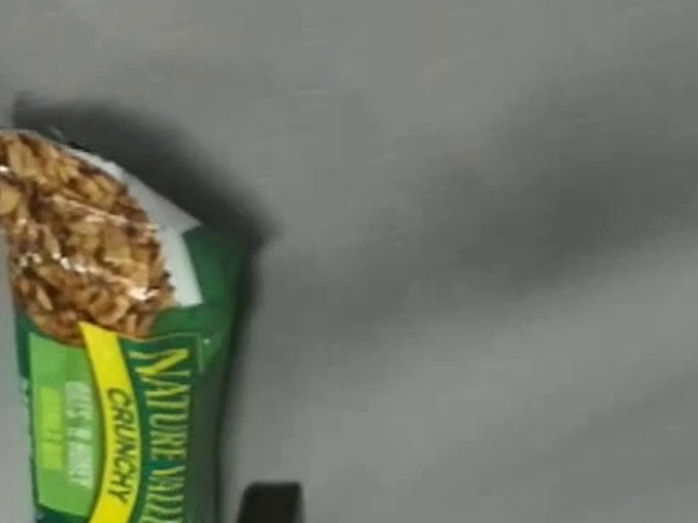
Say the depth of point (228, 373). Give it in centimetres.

Approximately 28.1 cm.

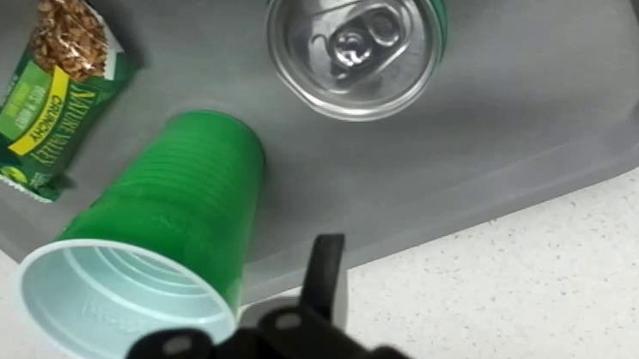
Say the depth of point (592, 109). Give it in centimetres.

Approximately 30.4 cm.

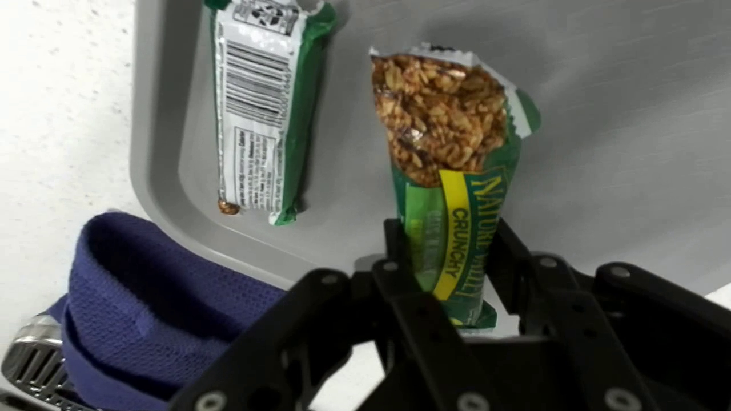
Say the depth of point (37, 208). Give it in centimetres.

Approximately 29.1 cm.

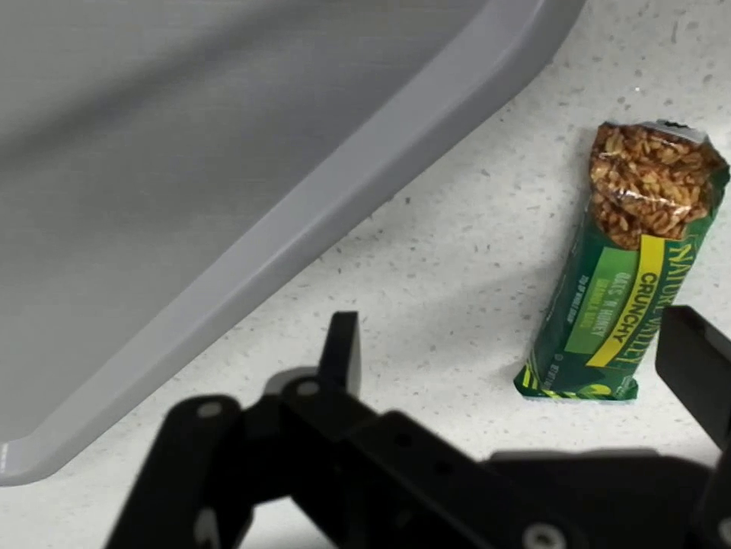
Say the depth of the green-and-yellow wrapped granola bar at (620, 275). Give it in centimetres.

Approximately 19.4 cm.

